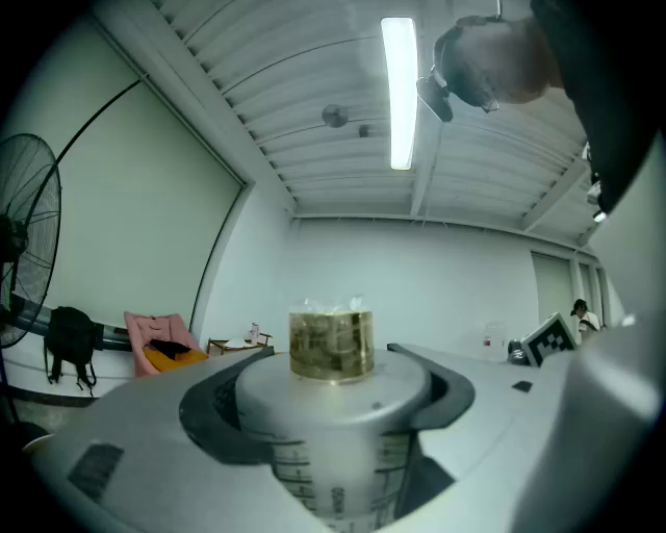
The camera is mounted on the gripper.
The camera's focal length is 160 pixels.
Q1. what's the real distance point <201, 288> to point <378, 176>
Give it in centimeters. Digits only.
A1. 258.6

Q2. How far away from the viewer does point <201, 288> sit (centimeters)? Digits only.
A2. 147.3

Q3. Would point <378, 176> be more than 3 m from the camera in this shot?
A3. no

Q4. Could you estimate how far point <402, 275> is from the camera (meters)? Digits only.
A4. 2.111

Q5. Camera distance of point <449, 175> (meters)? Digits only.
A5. 1.544

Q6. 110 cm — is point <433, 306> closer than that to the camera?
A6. no

